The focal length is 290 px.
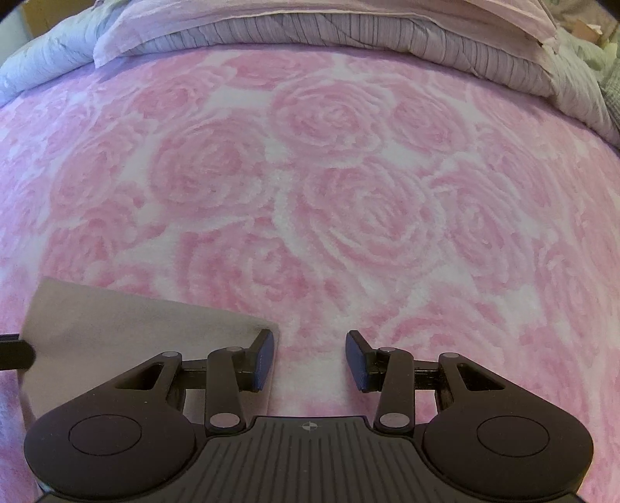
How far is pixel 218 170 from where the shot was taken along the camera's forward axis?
22.8cm

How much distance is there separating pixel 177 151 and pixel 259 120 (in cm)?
8.5

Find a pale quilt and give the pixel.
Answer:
[46, 58]

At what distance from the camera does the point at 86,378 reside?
125mm

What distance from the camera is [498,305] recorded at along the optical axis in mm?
183

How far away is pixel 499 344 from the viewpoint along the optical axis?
0.557 feet

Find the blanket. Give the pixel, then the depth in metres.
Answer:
[348, 193], 0.220 metres

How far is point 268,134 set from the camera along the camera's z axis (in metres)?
0.248

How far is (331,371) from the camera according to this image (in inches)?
6.43

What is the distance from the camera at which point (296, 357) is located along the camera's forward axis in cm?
16.6

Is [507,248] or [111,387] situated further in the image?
[507,248]

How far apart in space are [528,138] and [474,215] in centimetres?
20.7

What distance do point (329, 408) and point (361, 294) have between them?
7.4cm

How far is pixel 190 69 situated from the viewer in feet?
1.020

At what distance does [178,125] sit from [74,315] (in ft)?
0.703

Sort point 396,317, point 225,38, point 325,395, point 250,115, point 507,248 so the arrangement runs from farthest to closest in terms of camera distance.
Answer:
point 225,38 → point 250,115 → point 507,248 → point 396,317 → point 325,395

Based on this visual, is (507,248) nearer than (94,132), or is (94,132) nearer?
(507,248)

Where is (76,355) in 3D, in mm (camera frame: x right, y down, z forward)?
(-142, 53, 130)

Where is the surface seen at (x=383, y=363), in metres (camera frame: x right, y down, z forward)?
(0.027, 0.035, 0.099)
